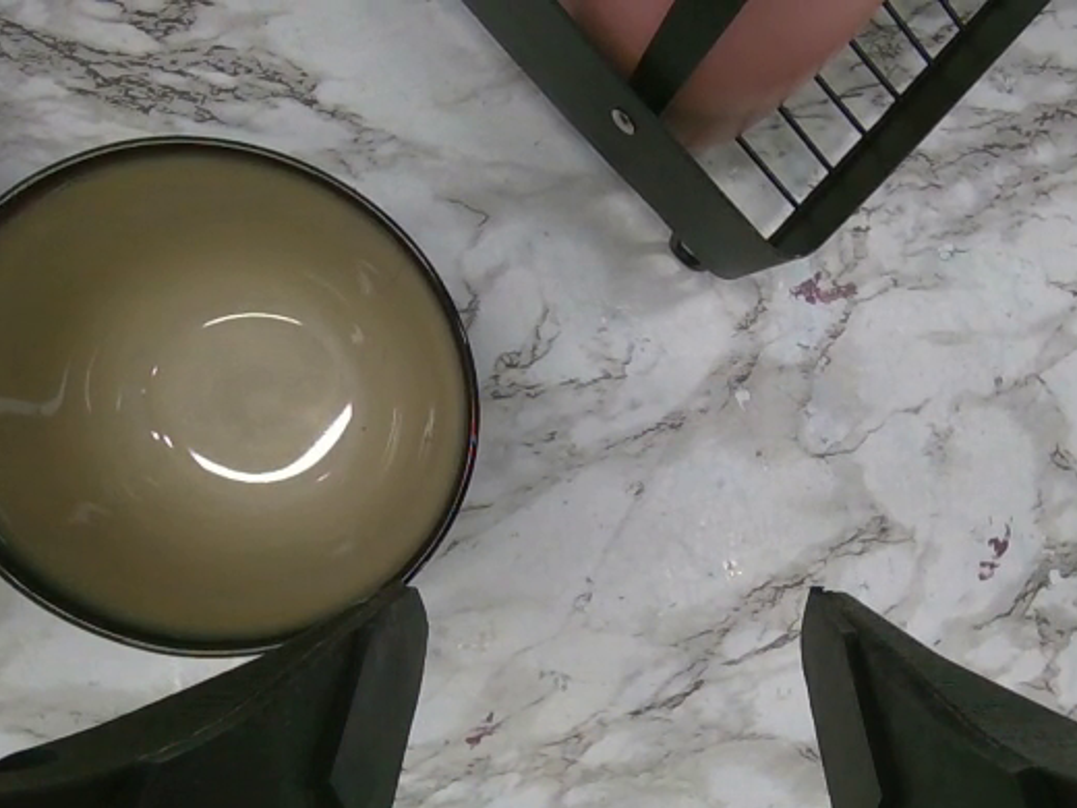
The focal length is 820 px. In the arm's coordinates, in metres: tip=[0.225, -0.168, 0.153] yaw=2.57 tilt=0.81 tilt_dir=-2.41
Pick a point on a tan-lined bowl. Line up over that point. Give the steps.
Tan-lined bowl: pixel (230, 378)
Where the gripper would land: (519, 522)
Offset right in the image ≈ -0.088 m
Offset up in the image ≈ 0.048 m
Image right, in the arm's axes = (cos(yaw), sin(yaw)) = (cos(2.57), sin(2.57)) = (-0.841, 0.541)
Image up, in the arm's axes = (-sin(yaw), cos(yaw)) = (-0.541, -0.841)
Move = offset right × image right + offset up × image up = -0.088 × (-0.841, 0.541) + 0.048 × (-0.541, -0.841) = (0.048, -0.088) m
New position = tip + move = (0.225, -0.168) + (0.048, -0.088) = (0.273, -0.256) m
Distance to move = √(0.048² + (-0.088)²) = 0.100 m
Lined up already (within 0.02 m)? 0.100 ≥ 0.02, so no
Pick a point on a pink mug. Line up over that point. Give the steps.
Pink mug: pixel (777, 42)
Where the gripper would land: (519, 522)
Offset right in the image ≈ 0.049 m
Offset up in the image ≈ 0.123 m
Image right, in the arm's axes = (cos(yaw), sin(yaw)) = (cos(2.57), sin(2.57)) = (-0.841, 0.541)
Image up, in the arm's axes = (-sin(yaw), cos(yaw)) = (-0.541, -0.841)
Move = offset right × image right + offset up × image up = 0.049 × (-0.841, 0.541) + 0.123 × (-0.541, -0.841) = (-0.108, -0.077) m
New position = tip + move = (0.225, -0.168) + (-0.108, -0.077) = (0.117, -0.245) m
Distance to move = √((-0.108)² + (-0.077)²) = 0.133 m
Lined up already (within 0.02 m)? 0.133 ≥ 0.02, so no
